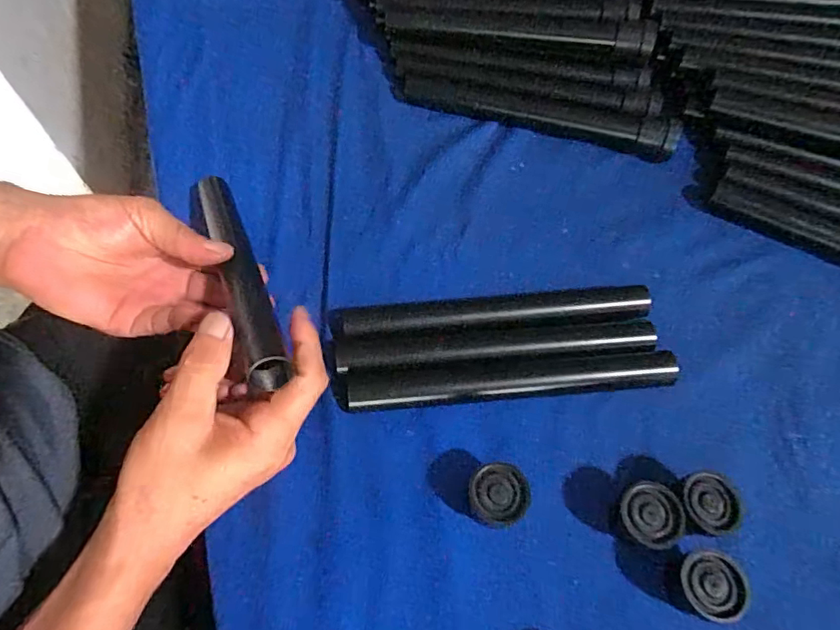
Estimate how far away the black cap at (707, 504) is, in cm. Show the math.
Edge pixels: (711, 472), (711, 535)
Actual size ≈ 3.8 cm
Size in the image = 535 - 472 = 63 px
Focal length ≈ 520 px
Distance = focal length × actual size / size in the image = 520 × 3.8 / 63 = 31.4 cm
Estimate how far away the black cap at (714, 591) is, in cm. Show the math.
Edge pixels: (715, 551), (715, 622)
Actual size ≈ 4.0 cm
Size in the image = 622 - 551 = 71 px
Distance = focal length × actual size / size in the image = 520 × 4.0 / 71 = 29.3 cm
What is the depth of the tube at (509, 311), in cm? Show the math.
Edge pixels: (328, 324), (650, 299)
Actual size ≈ 23.6 cm
Size in the image = √((650 - 328)² + (324 - 299)²) = 323 px
Distance = focal length × actual size / size in the image = 520 × 23.6 / 323 = 38.0 cm
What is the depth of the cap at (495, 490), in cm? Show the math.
Edge pixels: (499, 462), (499, 526)
Actual size ≈ 3.8 cm
Size in the image = 526 - 462 = 64 px
Distance = focal length × actual size / size in the image = 520 × 3.8 / 64 = 30.9 cm
